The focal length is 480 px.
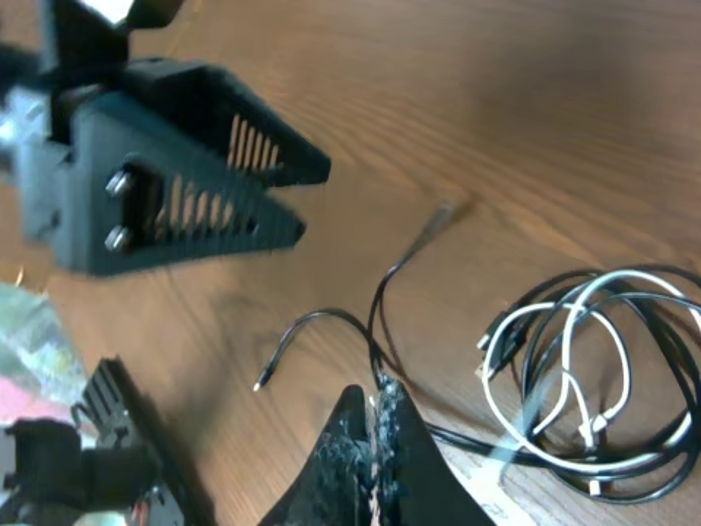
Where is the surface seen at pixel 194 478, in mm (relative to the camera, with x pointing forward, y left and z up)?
(512, 167, -232)

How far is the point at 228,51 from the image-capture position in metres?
0.763

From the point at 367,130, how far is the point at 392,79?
0.205 ft

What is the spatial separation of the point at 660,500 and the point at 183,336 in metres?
0.515

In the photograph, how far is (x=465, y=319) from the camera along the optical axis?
1.242 ft

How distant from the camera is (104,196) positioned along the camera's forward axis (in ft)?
0.524

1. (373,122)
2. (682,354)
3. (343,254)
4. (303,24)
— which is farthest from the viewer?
(303,24)

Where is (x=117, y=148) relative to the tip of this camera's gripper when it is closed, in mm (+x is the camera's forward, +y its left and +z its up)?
(59, 77, 71)

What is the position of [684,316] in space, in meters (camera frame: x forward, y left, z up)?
(0.290, -0.209, -0.033)

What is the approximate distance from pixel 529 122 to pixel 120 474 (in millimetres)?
522

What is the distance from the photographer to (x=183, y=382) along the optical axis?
1.883 feet

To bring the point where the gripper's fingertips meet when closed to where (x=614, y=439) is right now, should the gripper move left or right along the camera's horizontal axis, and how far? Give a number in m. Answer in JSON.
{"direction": "right", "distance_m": 0.164}

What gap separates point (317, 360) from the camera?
1.504 ft

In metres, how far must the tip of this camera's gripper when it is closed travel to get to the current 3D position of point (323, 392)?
0.358

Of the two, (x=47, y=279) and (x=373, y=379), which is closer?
(x=373, y=379)

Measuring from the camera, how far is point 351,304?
1.489 feet

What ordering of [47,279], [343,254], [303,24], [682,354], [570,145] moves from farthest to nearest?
1. [47,279]
2. [303,24]
3. [343,254]
4. [570,145]
5. [682,354]

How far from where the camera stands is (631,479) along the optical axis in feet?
0.923

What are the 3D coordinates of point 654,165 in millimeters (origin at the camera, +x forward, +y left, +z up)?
(326, -214, 68)

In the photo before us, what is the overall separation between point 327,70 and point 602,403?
0.477m

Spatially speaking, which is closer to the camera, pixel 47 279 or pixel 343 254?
pixel 343 254

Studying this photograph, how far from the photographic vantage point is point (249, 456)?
0.475m

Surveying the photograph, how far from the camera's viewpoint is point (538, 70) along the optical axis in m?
0.406

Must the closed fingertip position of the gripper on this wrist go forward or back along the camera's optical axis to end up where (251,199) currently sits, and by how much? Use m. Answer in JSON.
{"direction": "forward", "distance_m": 0.076}

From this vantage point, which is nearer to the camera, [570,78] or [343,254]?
[570,78]

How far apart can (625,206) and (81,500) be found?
537 mm

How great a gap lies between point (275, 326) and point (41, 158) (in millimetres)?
360
